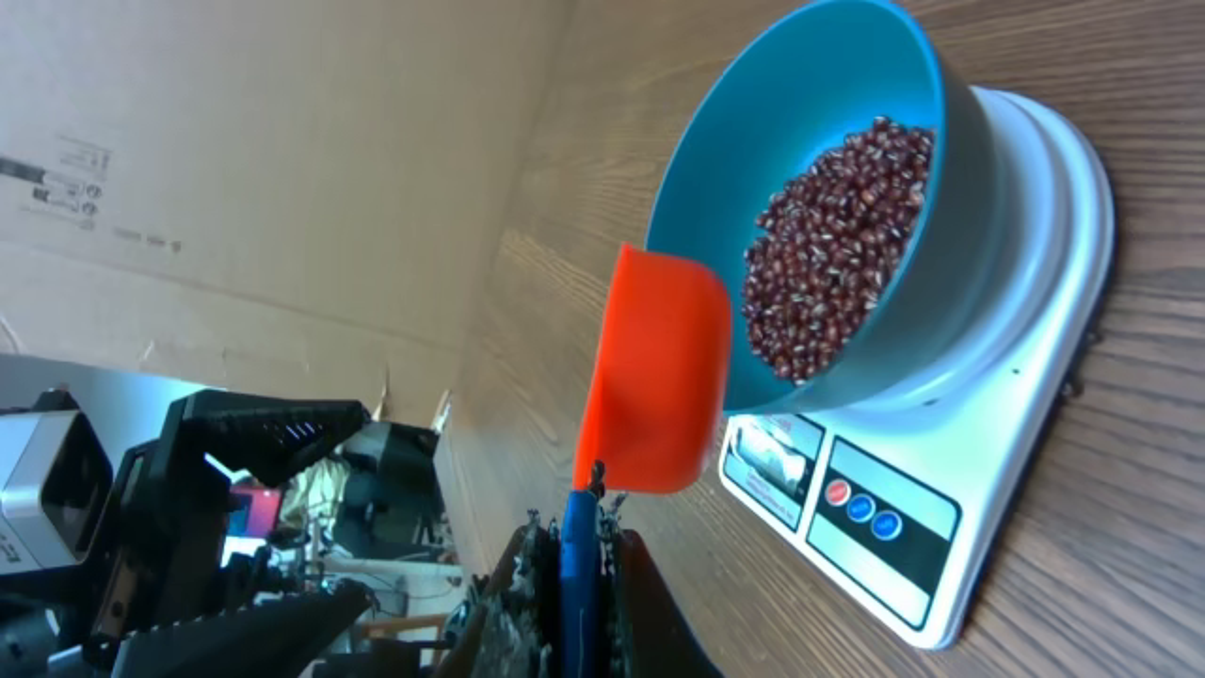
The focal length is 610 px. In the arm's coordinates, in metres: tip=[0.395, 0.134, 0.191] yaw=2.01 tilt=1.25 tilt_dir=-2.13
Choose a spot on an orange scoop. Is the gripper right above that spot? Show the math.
Orange scoop: pixel (654, 402)
Spot straight below the gripper: (1163, 615)
Error right in the picture ~ -0.018 m
Error up in the picture ~ 0.038 m
Picture right, in the arm's axes = (cos(yaw), sin(yaw)) = (cos(2.01), sin(2.01)) = (-0.425, 0.905)
Picture up, in the arm's axes = (-sin(yaw), cos(yaw)) = (-0.905, -0.425)
Move = error right * picture right + error up * picture up = -0.018 * (-0.425, 0.905) + 0.038 * (-0.905, -0.425) = (-0.027, -0.032) m
New position = tip + move = (0.395, 0.134) + (-0.027, -0.032) = (0.368, 0.102) m
Distance to move = sqrt((-0.027)**2 + (-0.032)**2) = 0.042 m
Lined up (within 0.02 m)? 0.042 >= 0.02, so no
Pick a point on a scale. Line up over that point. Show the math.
Scale: pixel (876, 479)
Spot straight below the gripper: (1163, 615)
Error right in the picture ~ -0.074 m
Error up in the picture ~ 0.056 m
Picture right, in the arm's axes = (cos(yaw), sin(yaw)) = (cos(2.01), sin(2.01)) = (-0.425, 0.905)
Picture up, in the arm's axes = (-sin(yaw), cos(yaw)) = (-0.905, -0.425)
Move = error right * picture right + error up * picture up = -0.074 * (-0.425, 0.905) + 0.056 * (-0.905, -0.425) = (-0.019, -0.091) m
New position = tip + move = (0.395, 0.134) + (-0.019, -0.091) = (0.376, 0.043) m
Distance to move = sqrt((-0.019)**2 + (-0.091)**2) = 0.093 m
Lined up before moving (within 0.02 m)? 0.093 >= 0.02, so no
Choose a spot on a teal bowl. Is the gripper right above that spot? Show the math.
Teal bowl: pixel (842, 66)
Spot straight below the gripper: (1163, 615)
Error right in the picture ~ -0.010 m
Error up in the picture ~ 0.211 m
Picture right, in the arm's axes = (cos(yaw), sin(yaw)) = (cos(2.01), sin(2.01)) = (-0.425, 0.905)
Picture up, in the arm's axes = (-sin(yaw), cos(yaw)) = (-0.905, -0.425)
Move = error right * picture right + error up * picture up = -0.010 * (-0.425, 0.905) + 0.211 * (-0.905, -0.425) = (-0.187, -0.099) m
New position = tip + move = (0.395, 0.134) + (-0.187, -0.099) = (0.208, 0.035) m
Distance to move = sqrt((-0.187)**2 + (-0.099)**2) = 0.212 m
Lined up (within 0.02 m)? 0.212 >= 0.02, so no
